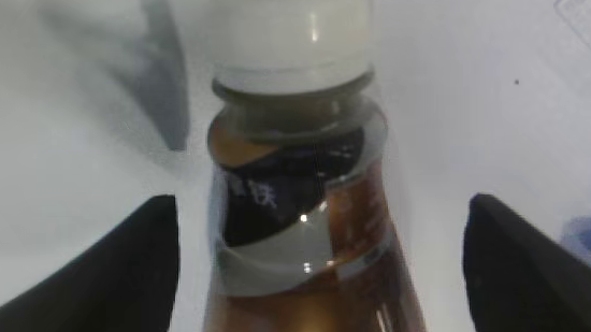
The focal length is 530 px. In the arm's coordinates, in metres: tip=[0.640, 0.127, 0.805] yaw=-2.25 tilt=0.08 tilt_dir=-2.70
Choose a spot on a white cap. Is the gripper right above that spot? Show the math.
White cap: pixel (283, 35)
Spot straight below the gripper: (323, 233)
Offset right in the picture: about -0.008 m
Offset up in the picture: about 0.050 m
Picture right, in the arm's axes = (cos(yaw), sin(yaw)) = (cos(-2.25), sin(-2.25)) = (-0.628, -0.778)
Picture up, in the arm's axes = (-sin(yaw), cos(yaw)) = (0.778, -0.628)
Move = offset right * picture right + offset up * picture up = -0.008 * (-0.628, -0.778) + 0.050 * (0.778, -0.628) = (0.044, -0.025) m
Target = tip + move = (0.640, 0.127) + (0.044, -0.025) = (0.684, 0.102) m
Distance to move = sqrt(0.044^2 + (-0.025)^2) = 0.051 m
Lined up (within 0.02 m)? 0.051 >= 0.02, so no
